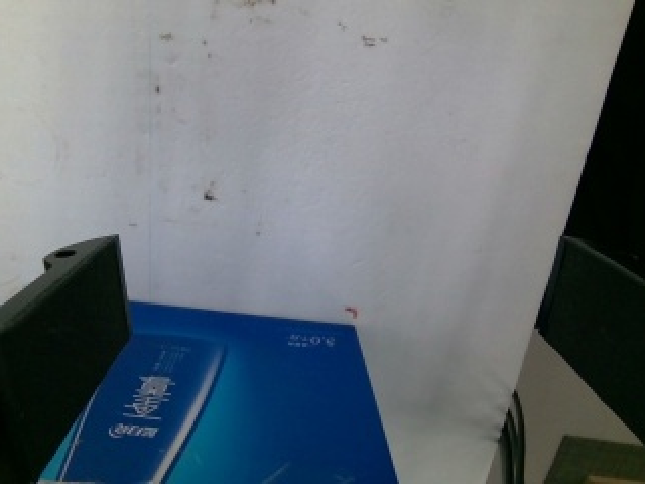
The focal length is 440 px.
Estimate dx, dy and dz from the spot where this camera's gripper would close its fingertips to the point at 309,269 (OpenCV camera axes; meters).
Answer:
(-0.013, 0.013, 0.209)

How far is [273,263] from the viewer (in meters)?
0.319

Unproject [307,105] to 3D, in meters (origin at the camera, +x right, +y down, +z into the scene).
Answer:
(-0.010, -0.089, 0.288)

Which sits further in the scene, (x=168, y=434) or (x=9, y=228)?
(x=9, y=228)

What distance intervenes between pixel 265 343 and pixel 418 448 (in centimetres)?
19.0

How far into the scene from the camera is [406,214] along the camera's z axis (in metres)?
0.318

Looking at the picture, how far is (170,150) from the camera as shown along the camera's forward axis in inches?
11.30

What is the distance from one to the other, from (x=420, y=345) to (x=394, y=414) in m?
0.067

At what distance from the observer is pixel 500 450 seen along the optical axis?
0.397 metres

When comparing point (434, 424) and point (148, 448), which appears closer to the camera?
point (148, 448)

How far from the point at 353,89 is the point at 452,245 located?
133mm

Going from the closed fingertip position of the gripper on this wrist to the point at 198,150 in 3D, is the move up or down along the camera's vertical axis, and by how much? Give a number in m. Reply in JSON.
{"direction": "up", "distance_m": 0.069}

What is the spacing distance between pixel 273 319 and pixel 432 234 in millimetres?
133

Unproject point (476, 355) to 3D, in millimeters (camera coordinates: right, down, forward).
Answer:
(124, 92, 360)

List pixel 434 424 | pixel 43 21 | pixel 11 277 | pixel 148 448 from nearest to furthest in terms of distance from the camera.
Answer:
pixel 148 448, pixel 43 21, pixel 11 277, pixel 434 424

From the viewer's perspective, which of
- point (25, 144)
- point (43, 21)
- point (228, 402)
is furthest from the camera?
point (25, 144)

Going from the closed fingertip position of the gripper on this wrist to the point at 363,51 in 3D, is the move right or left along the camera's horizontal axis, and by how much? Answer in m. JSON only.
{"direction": "right", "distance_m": 0.023}

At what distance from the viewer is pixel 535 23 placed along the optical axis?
0.940 feet

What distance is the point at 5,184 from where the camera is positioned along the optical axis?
284 millimetres

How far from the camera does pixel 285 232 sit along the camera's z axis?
313 mm

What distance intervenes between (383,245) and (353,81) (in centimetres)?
11.5

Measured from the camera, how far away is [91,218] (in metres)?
0.296

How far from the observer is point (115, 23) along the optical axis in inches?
10.29

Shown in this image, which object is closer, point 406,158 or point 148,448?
point 148,448

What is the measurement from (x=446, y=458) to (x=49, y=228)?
0.374m

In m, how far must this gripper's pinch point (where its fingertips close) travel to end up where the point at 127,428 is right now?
0.150

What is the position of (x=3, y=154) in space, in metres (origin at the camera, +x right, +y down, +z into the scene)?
(-0.214, -0.059, 0.278)
